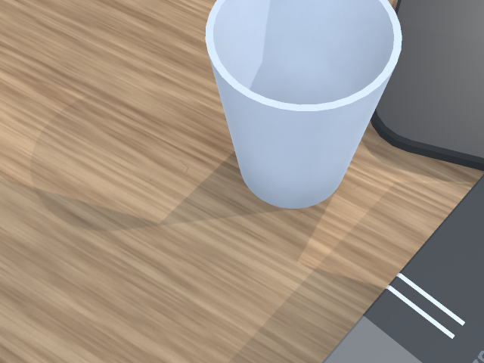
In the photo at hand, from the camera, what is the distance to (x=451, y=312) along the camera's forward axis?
0.25 m

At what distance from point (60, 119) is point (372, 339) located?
21.0cm

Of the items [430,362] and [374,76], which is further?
[374,76]

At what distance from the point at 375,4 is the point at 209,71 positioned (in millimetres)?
126

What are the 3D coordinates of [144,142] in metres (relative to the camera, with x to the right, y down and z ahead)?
(-0.051, -0.020, 0.364)

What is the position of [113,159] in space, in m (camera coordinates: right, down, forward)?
(-0.065, -0.011, 0.359)

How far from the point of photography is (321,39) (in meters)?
0.32

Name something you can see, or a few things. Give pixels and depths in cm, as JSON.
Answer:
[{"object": "cup", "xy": [299, 72], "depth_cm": 33.8}]

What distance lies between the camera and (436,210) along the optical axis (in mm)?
341

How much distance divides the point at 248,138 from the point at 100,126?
11.0 centimetres

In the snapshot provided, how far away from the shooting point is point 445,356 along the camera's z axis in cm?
24.1

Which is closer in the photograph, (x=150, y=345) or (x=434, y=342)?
(x=434, y=342)

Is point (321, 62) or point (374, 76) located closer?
point (374, 76)

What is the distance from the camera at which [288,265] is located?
1.075 feet

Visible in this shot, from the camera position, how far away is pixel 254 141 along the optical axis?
28.9 cm

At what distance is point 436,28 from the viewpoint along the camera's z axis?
15.21 inches

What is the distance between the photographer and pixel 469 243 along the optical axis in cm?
26.2

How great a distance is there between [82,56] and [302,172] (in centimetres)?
16.1
